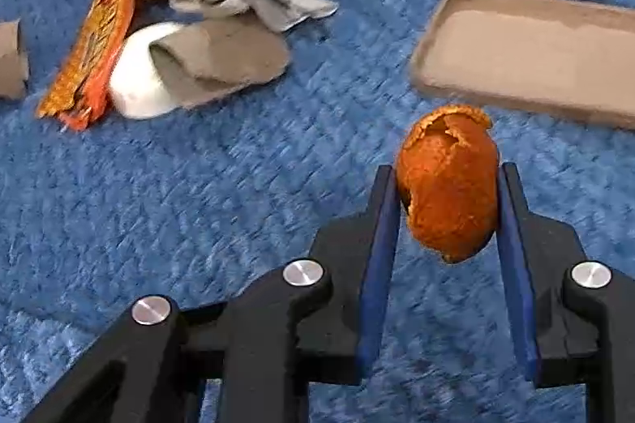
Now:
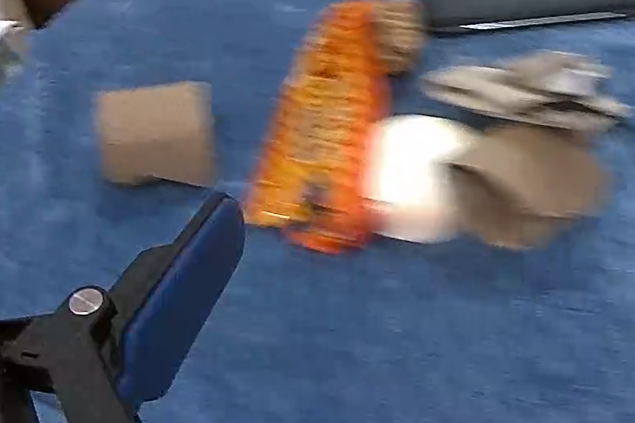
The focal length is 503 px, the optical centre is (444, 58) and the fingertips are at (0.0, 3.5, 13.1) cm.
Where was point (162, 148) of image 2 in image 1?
out of view
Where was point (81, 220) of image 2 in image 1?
out of view
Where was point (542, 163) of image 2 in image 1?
[224, 41]
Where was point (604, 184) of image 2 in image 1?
[283, 60]
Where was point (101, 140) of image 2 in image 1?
out of view
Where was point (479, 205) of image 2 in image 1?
[173, 77]
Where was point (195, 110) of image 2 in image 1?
[14, 38]
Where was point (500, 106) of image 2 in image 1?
[199, 2]
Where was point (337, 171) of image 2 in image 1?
[98, 70]
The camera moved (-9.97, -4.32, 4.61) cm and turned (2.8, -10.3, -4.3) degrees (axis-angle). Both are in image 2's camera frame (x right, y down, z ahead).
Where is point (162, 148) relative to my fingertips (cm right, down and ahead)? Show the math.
Same point in image 1: out of view, so can't triangulate
Depth by eye ≈ 20.5 cm
Right of the camera ≈ -13.2 cm
Down from the camera ≈ 4.2 cm
From the fingertips = (right, down, depth) - fingertips = (-13.2, 4.2, 20.5) - (0.0, 3.5, 13.1) = (-13.2, 0.7, 7.4) cm
Would closing now pinch that exact spot? no
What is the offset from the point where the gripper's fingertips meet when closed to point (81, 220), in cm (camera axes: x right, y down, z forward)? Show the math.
Same point in image 1: out of view, so can't triangulate
Depth by eye ≈ 19.3 cm
Right of the camera ≈ -18.2 cm
Down from the camera ≈ 8.2 cm
From the fingertips = (right, down, depth) - fingertips = (-18.2, 8.2, 19.3) - (0.0, 3.5, 13.1) = (-18.2, 4.7, 6.2) cm
Would closing now pinch that exact spot? no
